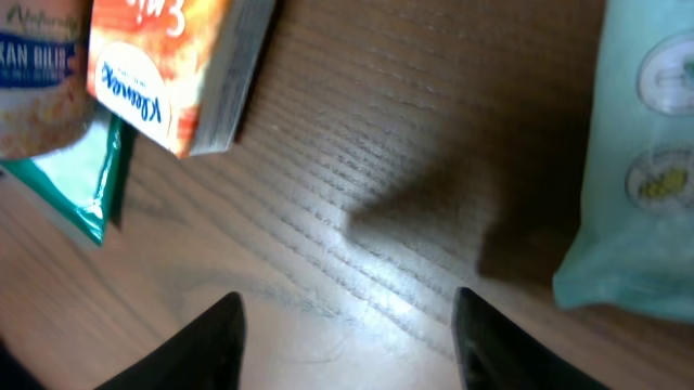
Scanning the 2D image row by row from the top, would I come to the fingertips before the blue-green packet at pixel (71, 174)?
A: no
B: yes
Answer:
A
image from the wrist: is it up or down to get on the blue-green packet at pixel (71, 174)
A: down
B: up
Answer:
B
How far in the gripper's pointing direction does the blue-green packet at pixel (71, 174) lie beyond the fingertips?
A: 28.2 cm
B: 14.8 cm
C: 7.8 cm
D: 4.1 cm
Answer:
C
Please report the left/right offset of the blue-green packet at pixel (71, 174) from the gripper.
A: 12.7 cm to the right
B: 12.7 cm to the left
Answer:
B
